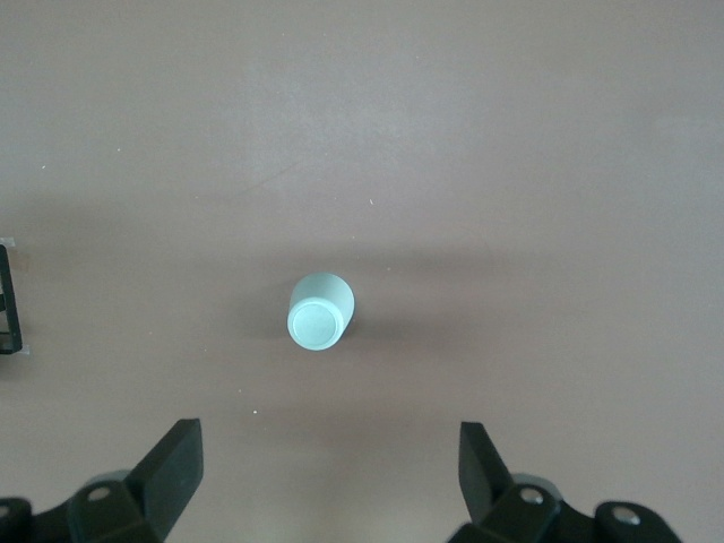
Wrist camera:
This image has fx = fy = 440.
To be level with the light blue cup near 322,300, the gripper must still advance 0.273 m.
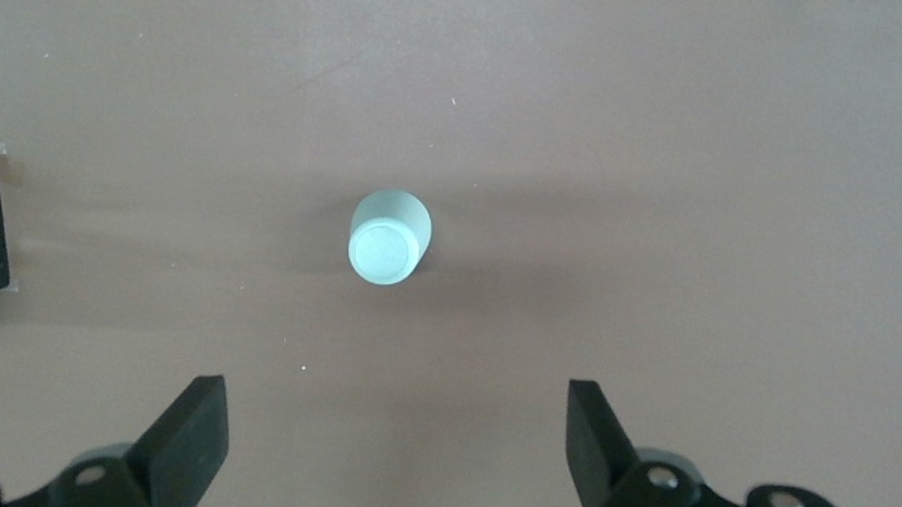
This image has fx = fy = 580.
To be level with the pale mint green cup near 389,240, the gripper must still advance 0.298 m.
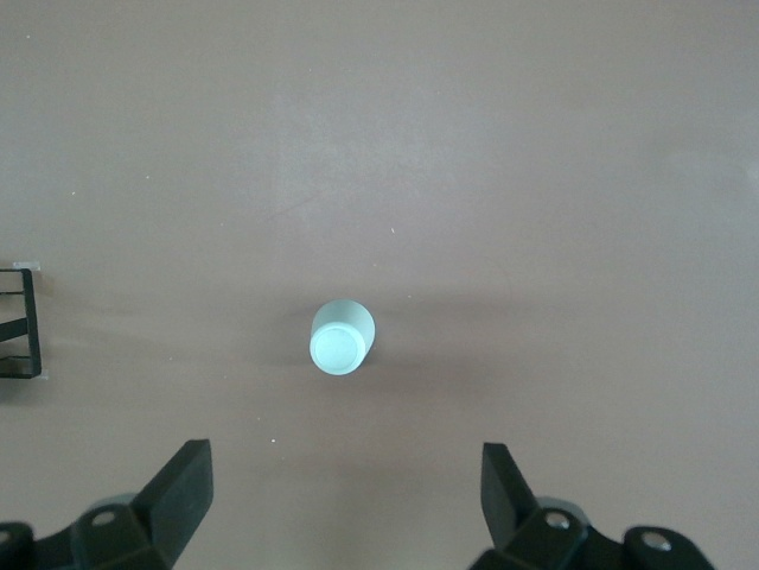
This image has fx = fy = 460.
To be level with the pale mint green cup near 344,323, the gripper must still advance 0.302 m.
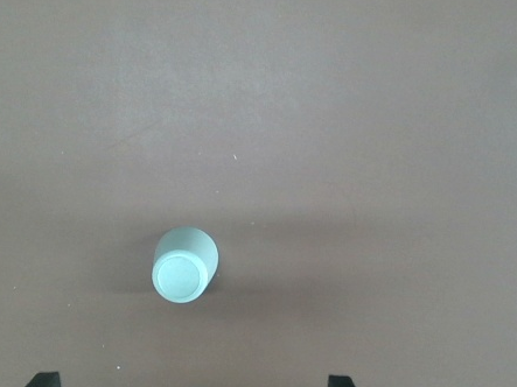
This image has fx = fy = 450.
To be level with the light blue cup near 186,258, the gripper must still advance 0.290 m.
